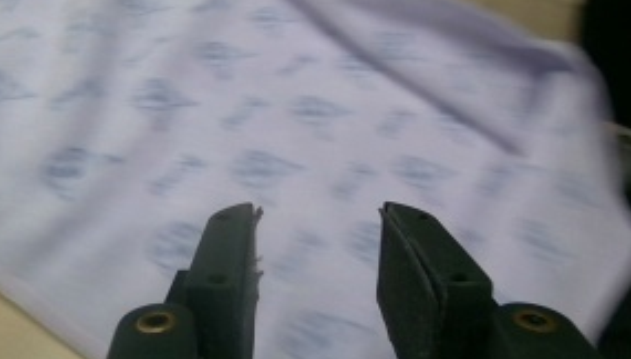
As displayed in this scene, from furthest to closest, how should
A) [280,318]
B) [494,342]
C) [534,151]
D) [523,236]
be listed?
[534,151] → [523,236] → [280,318] → [494,342]

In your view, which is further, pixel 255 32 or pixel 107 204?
pixel 255 32

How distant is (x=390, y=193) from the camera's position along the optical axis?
0.227 meters

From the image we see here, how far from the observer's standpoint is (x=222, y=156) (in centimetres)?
21.7

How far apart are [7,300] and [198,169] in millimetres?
90

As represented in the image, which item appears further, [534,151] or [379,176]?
[534,151]

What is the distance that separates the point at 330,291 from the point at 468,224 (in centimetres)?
8.0

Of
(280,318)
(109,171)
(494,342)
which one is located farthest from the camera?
(109,171)

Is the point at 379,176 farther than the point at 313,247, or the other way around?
the point at 379,176

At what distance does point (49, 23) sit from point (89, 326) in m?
0.165

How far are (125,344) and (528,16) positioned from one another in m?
0.429

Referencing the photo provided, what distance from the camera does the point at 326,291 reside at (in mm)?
184

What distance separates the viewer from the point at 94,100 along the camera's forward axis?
0.213 meters

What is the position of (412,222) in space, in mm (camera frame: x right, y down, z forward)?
(19, 9, 95)

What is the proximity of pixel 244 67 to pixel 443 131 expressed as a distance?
112 millimetres

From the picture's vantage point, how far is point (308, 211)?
20.7cm

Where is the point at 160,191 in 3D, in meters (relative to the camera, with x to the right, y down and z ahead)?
(-0.065, 0.005, 0.198)

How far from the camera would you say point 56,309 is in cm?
15.5

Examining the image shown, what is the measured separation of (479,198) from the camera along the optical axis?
238mm

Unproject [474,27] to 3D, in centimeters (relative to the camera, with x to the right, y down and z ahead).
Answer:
(9.7, -9.2, 31.0)

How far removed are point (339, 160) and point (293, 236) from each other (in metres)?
0.051

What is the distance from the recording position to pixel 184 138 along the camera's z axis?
0.715 ft

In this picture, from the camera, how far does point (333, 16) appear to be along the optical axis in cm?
30.5
